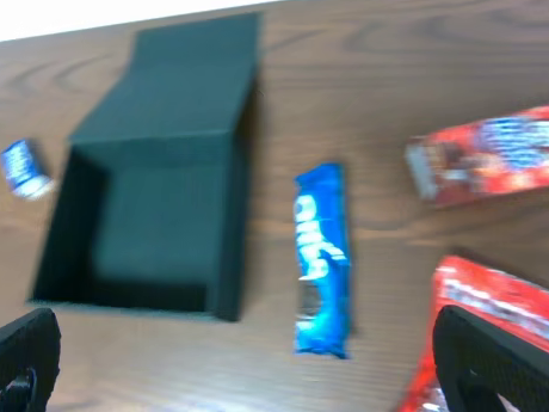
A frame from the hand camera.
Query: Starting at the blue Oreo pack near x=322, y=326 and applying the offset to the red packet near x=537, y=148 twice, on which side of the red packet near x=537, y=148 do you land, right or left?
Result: Right.
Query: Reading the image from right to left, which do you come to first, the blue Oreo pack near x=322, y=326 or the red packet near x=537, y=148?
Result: The red packet.
